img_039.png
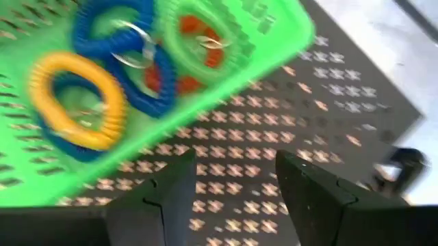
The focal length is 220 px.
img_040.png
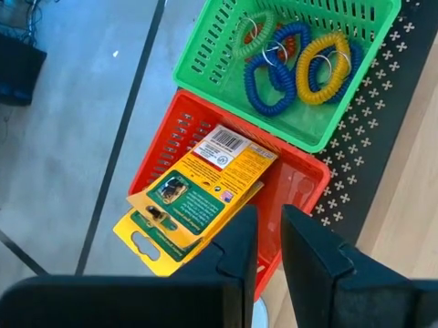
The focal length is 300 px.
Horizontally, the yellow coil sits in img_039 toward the left.
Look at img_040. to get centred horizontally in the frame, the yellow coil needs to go left.
